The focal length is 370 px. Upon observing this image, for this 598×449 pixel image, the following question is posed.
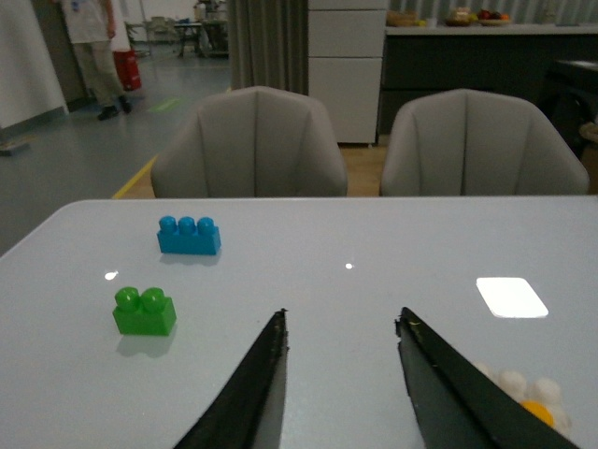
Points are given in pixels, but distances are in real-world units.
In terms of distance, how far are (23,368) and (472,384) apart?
1.722 feet

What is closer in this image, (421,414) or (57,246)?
(421,414)

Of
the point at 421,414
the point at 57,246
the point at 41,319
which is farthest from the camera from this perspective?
the point at 57,246

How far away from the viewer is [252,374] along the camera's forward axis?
7.5 centimetres

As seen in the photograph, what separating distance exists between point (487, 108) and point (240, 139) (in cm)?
62.6

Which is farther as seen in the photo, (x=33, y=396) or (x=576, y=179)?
(x=576, y=179)

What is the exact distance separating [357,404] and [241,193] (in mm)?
708

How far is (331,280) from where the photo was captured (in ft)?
1.849

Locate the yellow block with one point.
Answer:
(539,413)

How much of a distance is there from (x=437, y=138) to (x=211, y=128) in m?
0.571

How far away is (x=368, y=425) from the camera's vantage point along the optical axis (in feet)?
1.200

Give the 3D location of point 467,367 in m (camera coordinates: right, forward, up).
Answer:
(0.034, 0.075, -0.028)

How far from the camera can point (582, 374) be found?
1.331 feet

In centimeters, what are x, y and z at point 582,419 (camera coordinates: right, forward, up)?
(27.7, 36.1, -18.4)

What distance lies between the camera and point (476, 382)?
71 mm

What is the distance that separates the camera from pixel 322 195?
892 mm

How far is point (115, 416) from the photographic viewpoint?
1.243ft

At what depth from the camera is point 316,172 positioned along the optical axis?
0.896 metres
